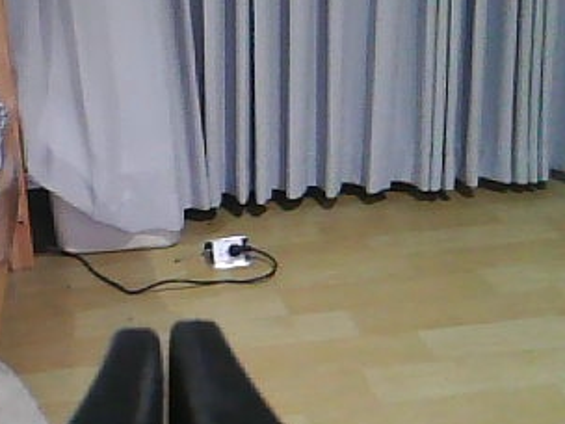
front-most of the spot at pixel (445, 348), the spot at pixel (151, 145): spot at pixel (445, 348)
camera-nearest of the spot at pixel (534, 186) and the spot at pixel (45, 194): spot at pixel (45, 194)
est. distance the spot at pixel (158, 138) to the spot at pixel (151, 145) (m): 0.03
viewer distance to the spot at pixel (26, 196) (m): 2.40
